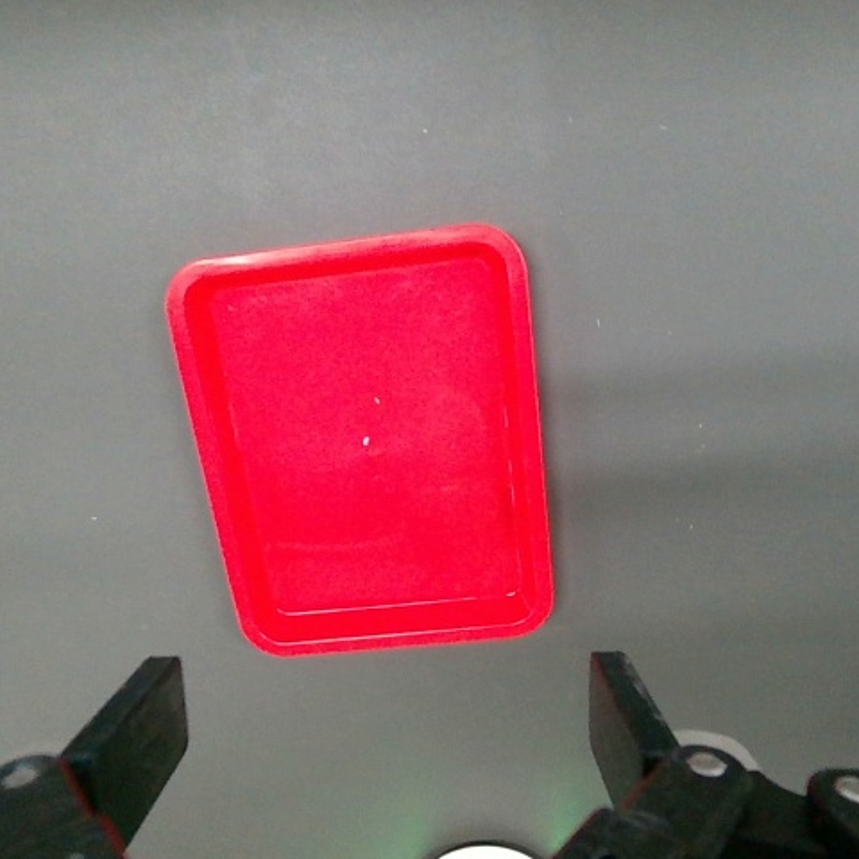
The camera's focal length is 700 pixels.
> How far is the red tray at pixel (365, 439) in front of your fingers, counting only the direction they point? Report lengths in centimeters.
40 centimetres.
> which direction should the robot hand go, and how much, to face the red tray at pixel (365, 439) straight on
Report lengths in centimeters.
Approximately 4 centimetres to the left and 3 centimetres up.
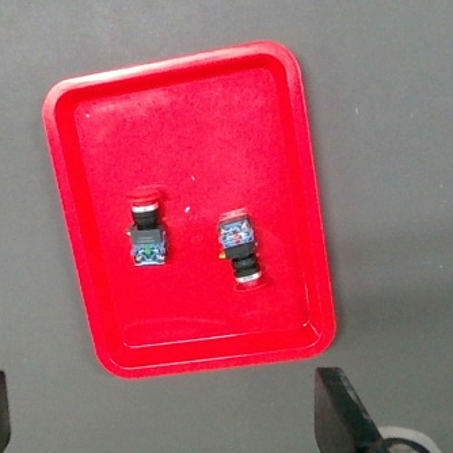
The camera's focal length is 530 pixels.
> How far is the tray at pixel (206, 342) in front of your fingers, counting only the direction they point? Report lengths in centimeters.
42 centimetres.
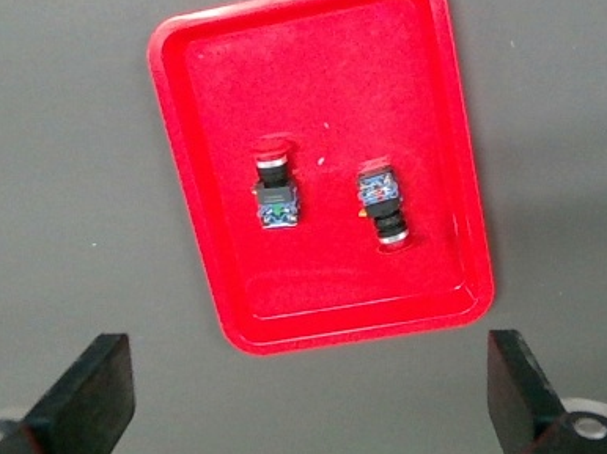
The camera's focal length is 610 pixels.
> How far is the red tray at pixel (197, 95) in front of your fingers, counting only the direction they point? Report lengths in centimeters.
41 centimetres.
